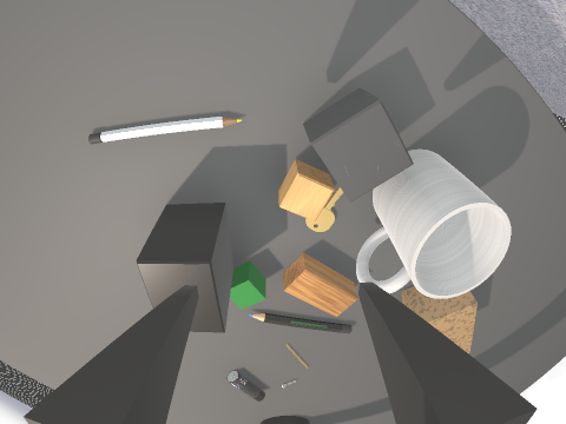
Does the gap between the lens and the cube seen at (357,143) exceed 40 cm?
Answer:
no
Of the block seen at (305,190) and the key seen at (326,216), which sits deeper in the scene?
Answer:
key
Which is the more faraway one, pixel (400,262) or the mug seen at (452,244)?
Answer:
pixel (400,262)
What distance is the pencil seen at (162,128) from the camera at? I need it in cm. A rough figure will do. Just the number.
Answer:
21
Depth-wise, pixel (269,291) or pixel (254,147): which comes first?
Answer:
pixel (254,147)
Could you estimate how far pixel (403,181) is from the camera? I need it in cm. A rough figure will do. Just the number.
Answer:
21
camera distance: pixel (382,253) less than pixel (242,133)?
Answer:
no
